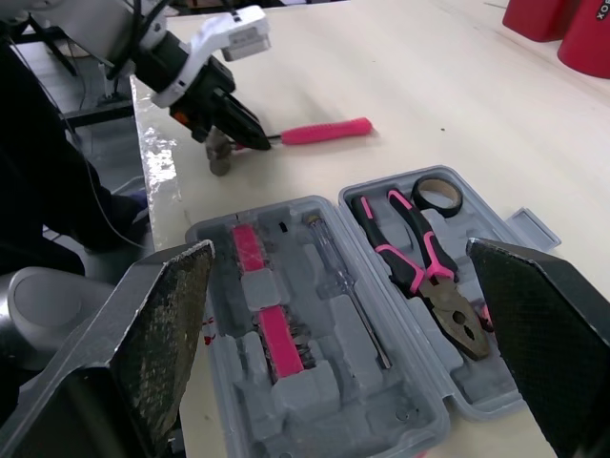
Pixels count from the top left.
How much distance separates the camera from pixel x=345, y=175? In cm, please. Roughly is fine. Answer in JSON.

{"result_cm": 37}

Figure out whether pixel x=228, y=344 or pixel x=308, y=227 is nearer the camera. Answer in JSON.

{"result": "pixel x=228, y=344"}

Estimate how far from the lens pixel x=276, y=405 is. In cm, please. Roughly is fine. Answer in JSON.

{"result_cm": 22}

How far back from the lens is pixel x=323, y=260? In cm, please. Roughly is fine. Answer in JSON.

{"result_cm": 29}

